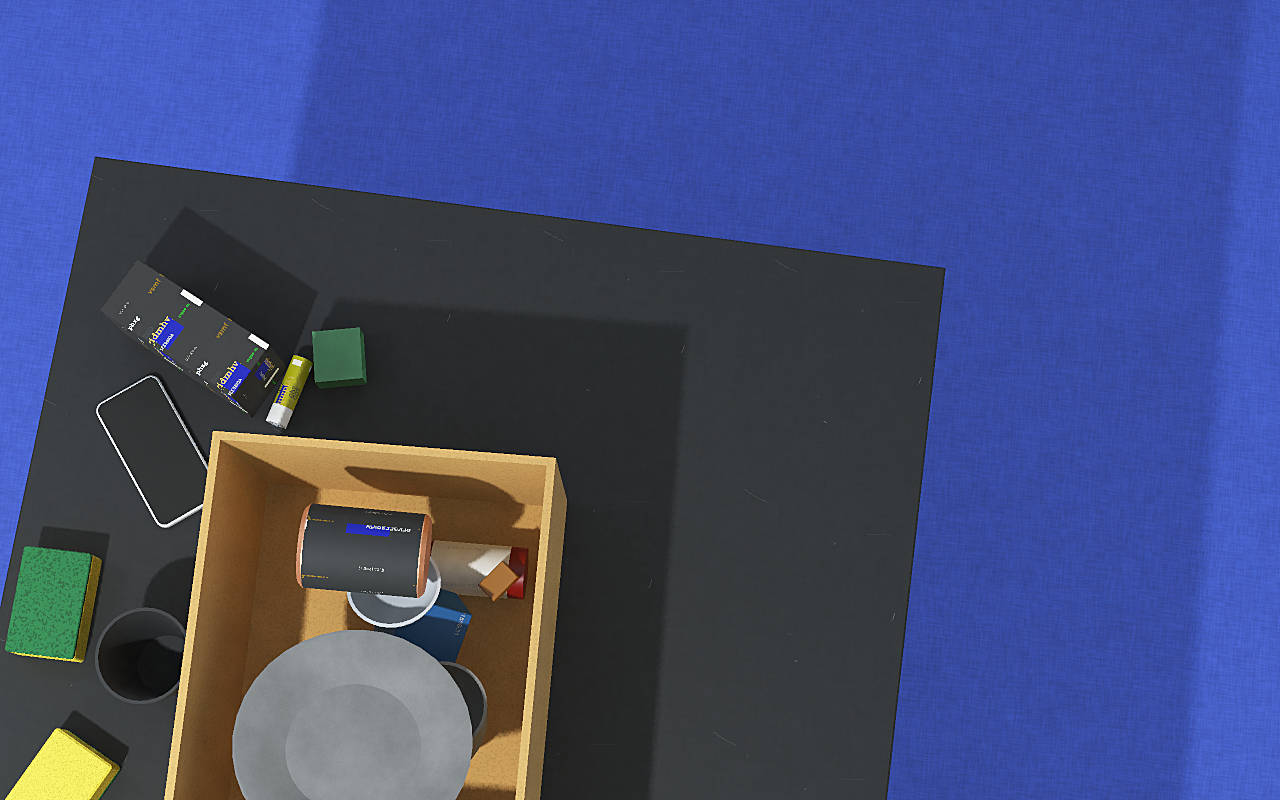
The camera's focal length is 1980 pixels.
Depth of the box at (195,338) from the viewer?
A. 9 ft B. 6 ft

B.

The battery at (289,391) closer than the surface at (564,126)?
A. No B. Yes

B.

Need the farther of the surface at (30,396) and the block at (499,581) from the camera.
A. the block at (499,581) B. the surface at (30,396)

B.

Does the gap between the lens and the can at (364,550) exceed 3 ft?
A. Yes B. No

A.

